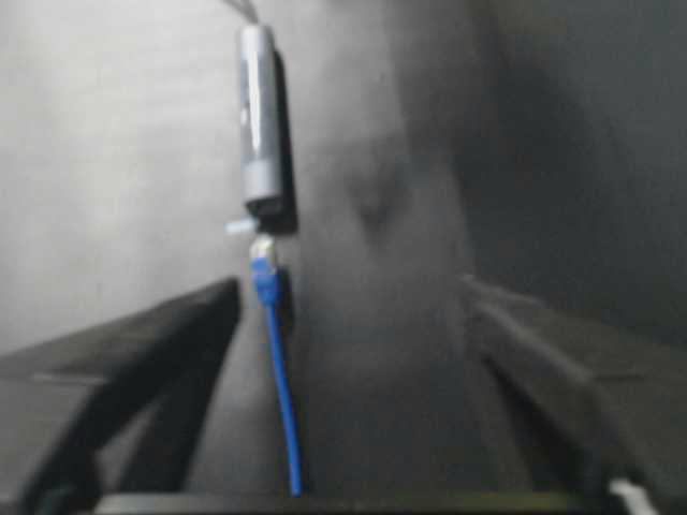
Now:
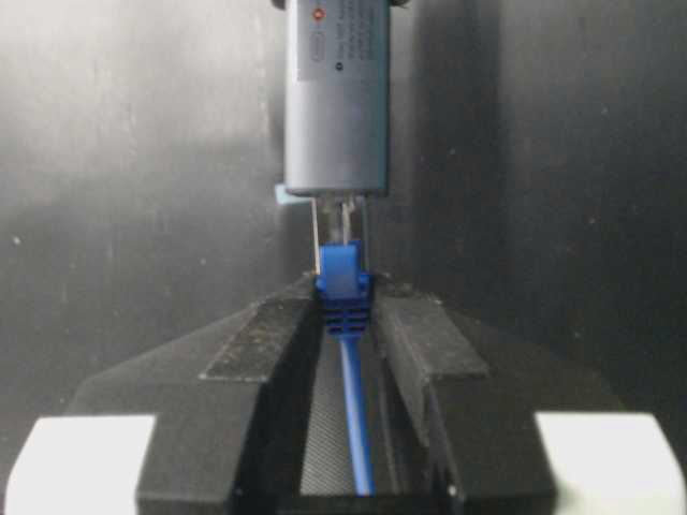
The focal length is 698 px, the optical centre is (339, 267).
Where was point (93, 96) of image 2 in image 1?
[122, 174]
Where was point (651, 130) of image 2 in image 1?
[428, 173]
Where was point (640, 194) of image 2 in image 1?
[424, 203]
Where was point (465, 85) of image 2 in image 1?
[328, 158]
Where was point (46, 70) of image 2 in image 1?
[96, 163]
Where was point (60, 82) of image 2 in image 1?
[104, 168]
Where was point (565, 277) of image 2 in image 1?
[385, 245]
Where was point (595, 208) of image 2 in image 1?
[400, 211]
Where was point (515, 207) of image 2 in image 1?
[357, 213]
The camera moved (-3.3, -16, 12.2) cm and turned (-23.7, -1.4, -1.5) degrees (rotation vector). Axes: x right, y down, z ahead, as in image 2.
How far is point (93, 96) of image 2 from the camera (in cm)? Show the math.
In image 1: (122, 174)
Lens distortion: small
Corrected for the turn = (122, 174) rotated by (23.7, 1.4, 1.5) degrees = (115, -162)
Parallax in y = -162 - 96 = -258 px
Pixels from centre = -162 - 267 = -429 px
Depth = (focal length * move down - pixels from centre * move ahead) / parallax = (698 * (-16) - (-429) * 12.2) / (-258) = (-11168 - (-5233.8)) / (-258) = -5934.2 / (-258) = 23.0 cm
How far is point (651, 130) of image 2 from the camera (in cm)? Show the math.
In image 1: (428, 173)
Lens distortion: small
Corrected for the turn = (428, 173) rotated by (23.7, 1.4, 1.5) degrees = (468, -156)
Parallax in y = -156 - 130 = -286 px
Pixels from centre = -156 - 267 = -423 px
Depth = (focal length * move down - pixels from centre * move ahead) / parallax = (698 * (-16) - (-423) * 12.2) / (-286) = (-11168 - (-5160.6)) / (-286) = -6007.4 / (-286) = 21.0 cm
